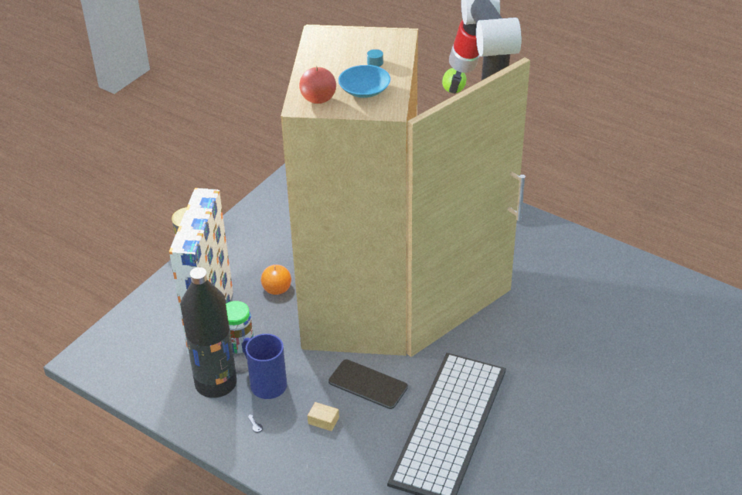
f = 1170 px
The phone near [368, 384] appears at a camera distance of 7.9 ft.
The depth at the block near [323, 416] is 7.6 ft.
The distance from the camera to pixel [167, 203] comes out to 13.3 ft.
